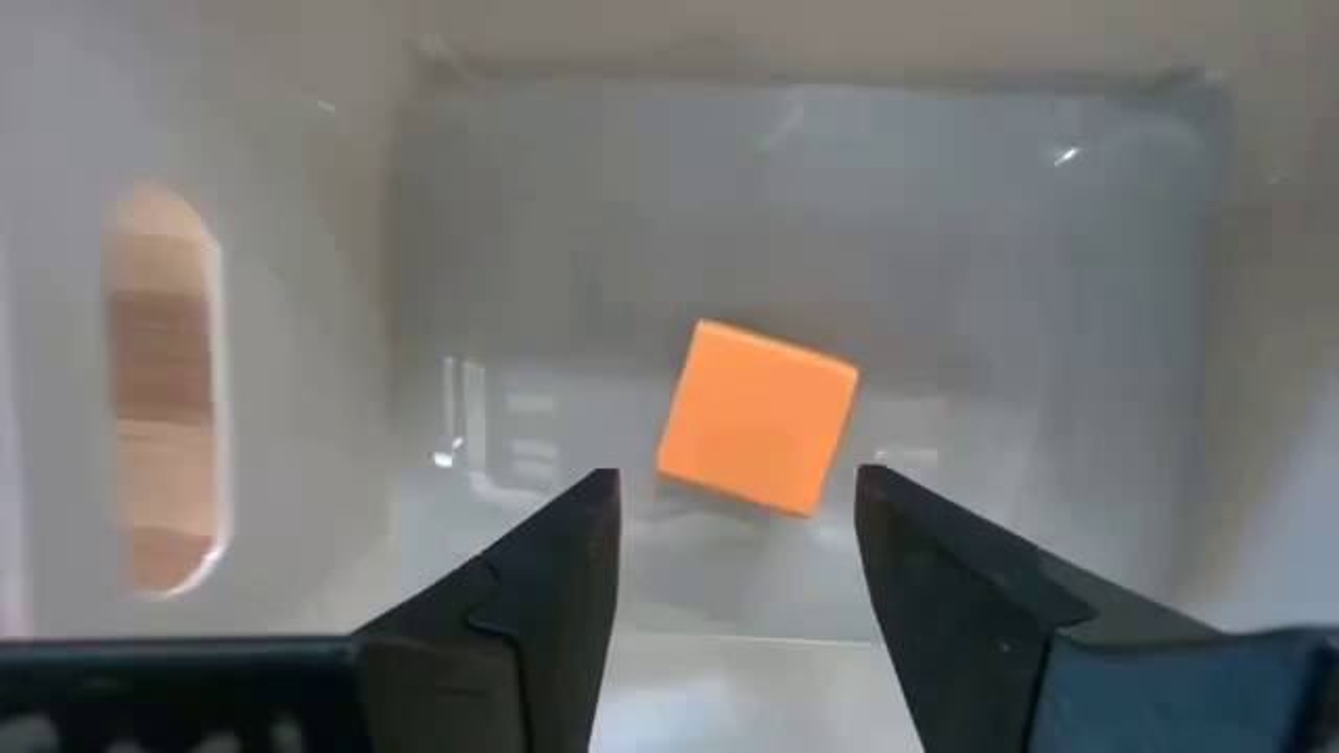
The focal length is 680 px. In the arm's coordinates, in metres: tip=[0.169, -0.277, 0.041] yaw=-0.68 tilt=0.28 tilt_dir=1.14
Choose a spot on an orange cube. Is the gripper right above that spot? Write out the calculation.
Orange cube: pixel (756, 417)
Spot straight below the gripper: (746, 468)
Offset right in the picture ≈ 0.001 m
Offset up in the picture ≈ 0.010 m
Picture right, in the arm's axes = (cos(yaw), sin(yaw)) = (cos(-0.68), sin(-0.68)) = (0.778, -0.629)
Picture up, in the arm's axes = (-sin(yaw), cos(yaw)) = (0.629, 0.778)
Move = offset right × picture right + offset up × picture up = 0.001 × (0.778, -0.629) + 0.010 × (0.629, 0.778) = (0.007, 0.007) m
Goal = tip + move = (0.169, -0.277) + (0.007, 0.007) = (0.176, -0.270) m
Distance to move = √(0.007² + 0.007²) = 0.010 m
Lined up (within 0.02 m)? 0.010 < 0.02, so yes
